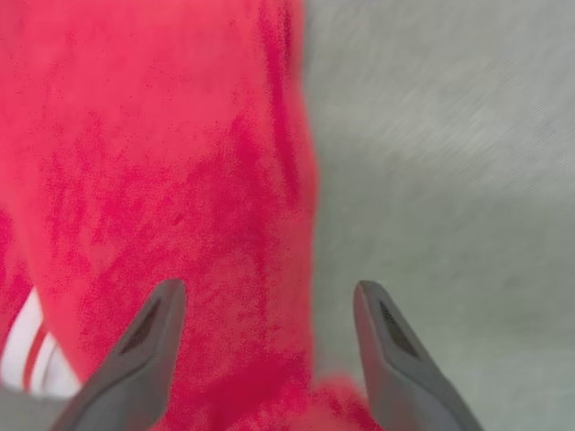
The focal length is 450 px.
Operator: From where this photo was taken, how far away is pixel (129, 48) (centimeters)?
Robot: 16 cm.
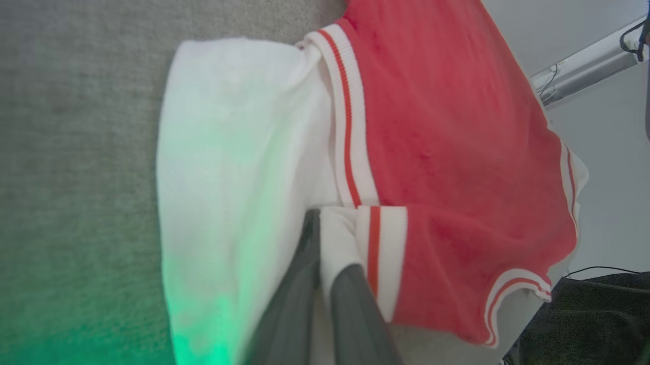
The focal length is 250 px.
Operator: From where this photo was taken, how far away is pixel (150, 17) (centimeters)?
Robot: 7 cm.
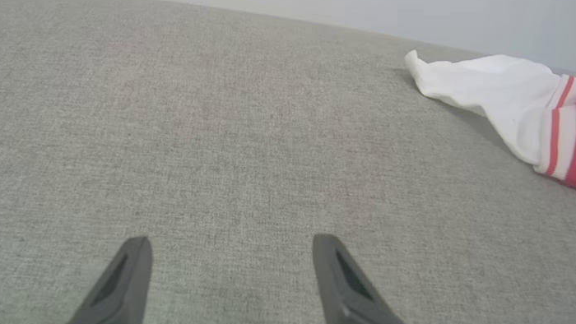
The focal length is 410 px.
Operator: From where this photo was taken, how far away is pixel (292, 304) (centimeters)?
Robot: 16 cm.
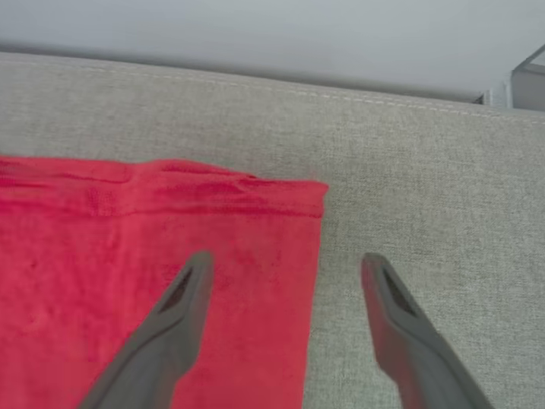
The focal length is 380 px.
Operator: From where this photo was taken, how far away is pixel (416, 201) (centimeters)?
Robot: 21 cm.
